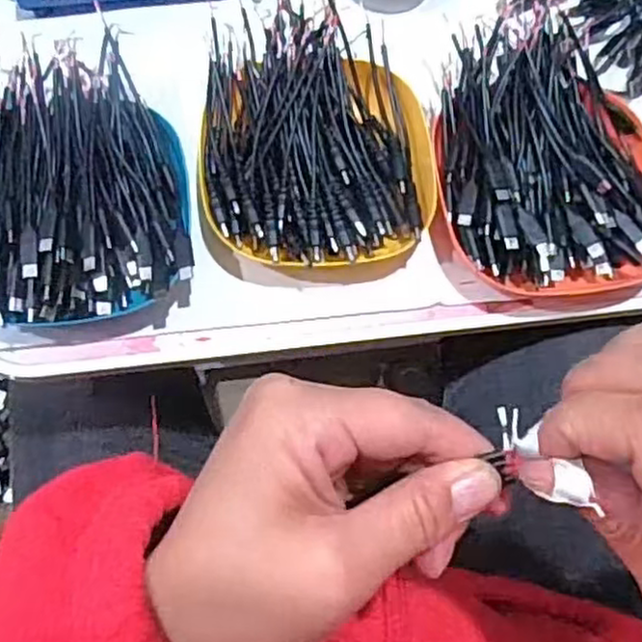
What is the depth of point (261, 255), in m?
0.41
